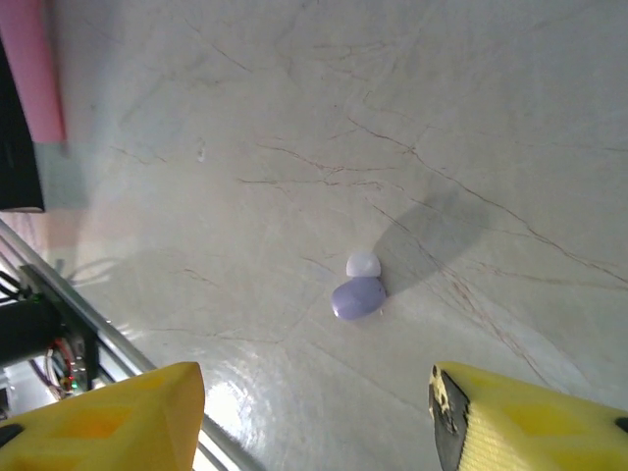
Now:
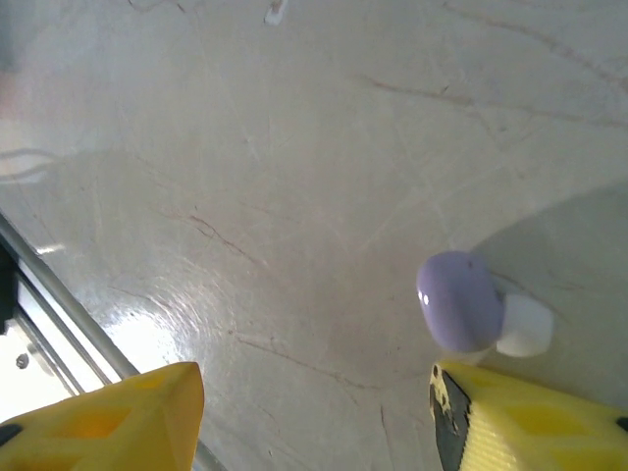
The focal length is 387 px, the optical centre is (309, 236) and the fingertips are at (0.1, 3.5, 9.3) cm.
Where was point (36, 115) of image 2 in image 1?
[103, 235]
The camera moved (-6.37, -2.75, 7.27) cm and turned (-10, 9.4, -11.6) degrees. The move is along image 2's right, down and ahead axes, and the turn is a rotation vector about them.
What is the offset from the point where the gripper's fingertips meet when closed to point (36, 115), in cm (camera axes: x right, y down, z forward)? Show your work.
In image 1: (103, 235)
Lens distortion: small, but the point shifts too little to triangulate reliably
Depth: about 19.0 cm
Right of the camera: about -13.6 cm
Down from the camera: about -6.1 cm
From the fingertips = (right, down, depth) - fingertips = (-13.6, -6.1, 19.0) - (0.1, 3.5, 9.3) = (-13.7, -9.6, 9.7) cm
Between the fingers? no
